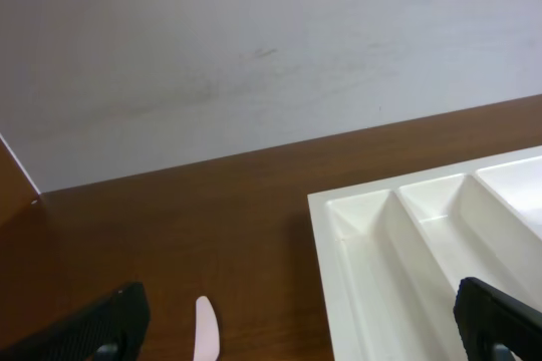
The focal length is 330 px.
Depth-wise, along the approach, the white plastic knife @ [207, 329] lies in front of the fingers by 0.133 m.
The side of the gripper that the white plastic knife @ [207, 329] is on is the left.
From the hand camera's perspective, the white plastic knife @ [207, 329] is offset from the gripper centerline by 0.177 m down.
